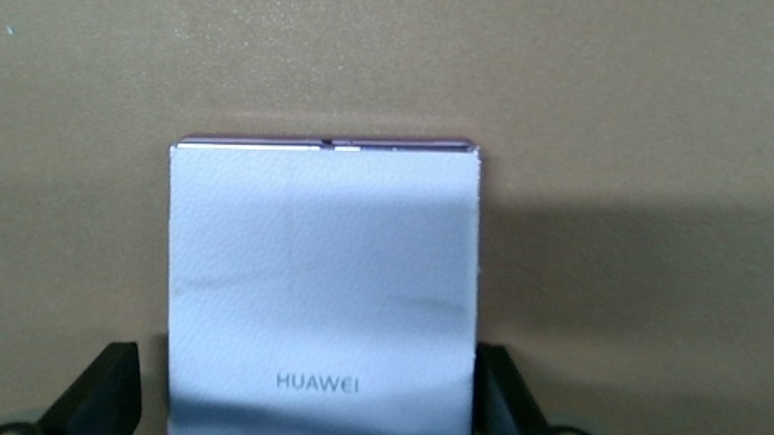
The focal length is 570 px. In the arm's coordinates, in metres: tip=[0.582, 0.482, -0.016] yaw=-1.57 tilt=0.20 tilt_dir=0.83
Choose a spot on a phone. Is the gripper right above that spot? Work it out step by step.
Phone: pixel (324, 312)
Where the gripper would land: (313, 360)
Error right in the picture ≈ 0.009 m
Error up in the picture ≈ 0.022 m
Picture right, in the arm's axes = (cos(yaw), sin(yaw)) = (cos(-1.57), sin(-1.57)) = (0.001, -1.000)
Picture up, in the arm's axes = (-sin(yaw), cos(yaw)) = (1.000, 0.001)
Move = error right × picture right + error up × picture up = 0.009 × (0.001, -1.000) + 0.022 × (1.000, 0.001) = (0.022, -0.009) m
Goal = tip + move = (0.582, 0.482) + (0.022, -0.009) = (0.604, 0.473) m
Length of the move = √(0.022² + (-0.009)²) = 0.024 m
Lined up (within 0.02 m)? 0.024 ≥ 0.02, so no
